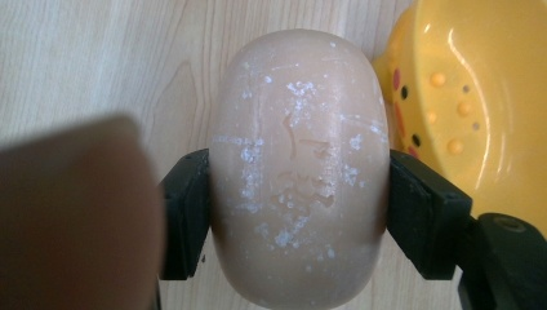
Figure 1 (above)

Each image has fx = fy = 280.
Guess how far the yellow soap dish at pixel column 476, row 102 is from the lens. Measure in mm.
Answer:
143 millimetres
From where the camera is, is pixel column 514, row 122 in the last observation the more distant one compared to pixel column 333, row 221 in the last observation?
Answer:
Yes
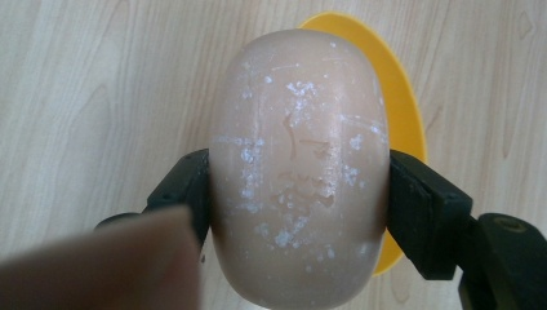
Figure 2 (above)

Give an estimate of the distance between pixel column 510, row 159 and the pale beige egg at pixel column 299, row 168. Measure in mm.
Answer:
206 millimetres
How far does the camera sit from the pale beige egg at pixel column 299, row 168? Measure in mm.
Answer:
72 millimetres
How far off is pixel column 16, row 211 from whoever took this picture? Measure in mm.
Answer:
165 millimetres
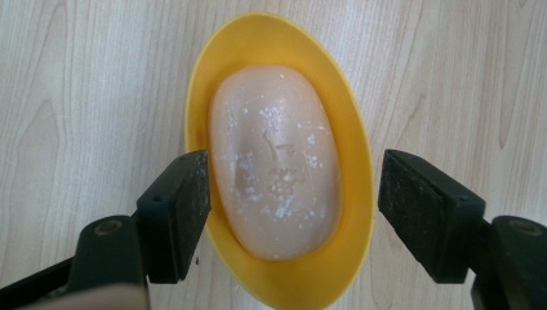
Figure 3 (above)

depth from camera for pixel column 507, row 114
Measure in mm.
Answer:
173 millimetres
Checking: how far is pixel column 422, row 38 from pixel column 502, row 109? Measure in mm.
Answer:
67 millimetres
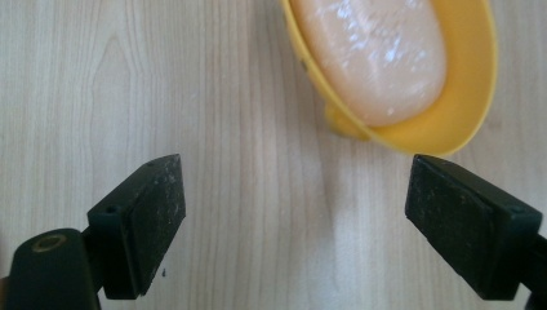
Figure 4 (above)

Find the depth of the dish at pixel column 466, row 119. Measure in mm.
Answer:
126 millimetres
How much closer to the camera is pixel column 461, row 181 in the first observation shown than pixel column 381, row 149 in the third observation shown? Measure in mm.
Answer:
31 millimetres
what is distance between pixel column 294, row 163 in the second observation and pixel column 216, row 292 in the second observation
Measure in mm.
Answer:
140 millimetres
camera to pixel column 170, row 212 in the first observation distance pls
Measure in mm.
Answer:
63 millimetres
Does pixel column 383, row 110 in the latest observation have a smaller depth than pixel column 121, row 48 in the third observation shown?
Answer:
Yes
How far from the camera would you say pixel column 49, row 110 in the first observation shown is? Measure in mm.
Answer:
150 millimetres
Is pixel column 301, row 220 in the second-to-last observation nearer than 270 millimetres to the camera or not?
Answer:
Yes
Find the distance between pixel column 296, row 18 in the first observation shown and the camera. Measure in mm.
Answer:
165 millimetres
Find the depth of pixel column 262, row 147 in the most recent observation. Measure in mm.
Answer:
161 millimetres
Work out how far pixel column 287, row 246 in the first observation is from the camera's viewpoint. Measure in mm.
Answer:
74 millimetres
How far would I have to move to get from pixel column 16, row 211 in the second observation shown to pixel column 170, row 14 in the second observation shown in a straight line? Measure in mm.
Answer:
151 millimetres
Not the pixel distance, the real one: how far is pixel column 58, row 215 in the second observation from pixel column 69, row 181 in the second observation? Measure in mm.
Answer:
21 millimetres
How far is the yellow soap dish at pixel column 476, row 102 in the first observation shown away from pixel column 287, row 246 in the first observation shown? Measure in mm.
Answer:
133 millimetres
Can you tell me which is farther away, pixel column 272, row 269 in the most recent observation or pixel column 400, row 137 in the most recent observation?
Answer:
Pixel column 272, row 269 in the most recent observation
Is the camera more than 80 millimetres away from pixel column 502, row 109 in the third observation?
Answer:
Yes
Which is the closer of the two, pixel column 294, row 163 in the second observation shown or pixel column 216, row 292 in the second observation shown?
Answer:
Pixel column 294, row 163 in the second observation shown
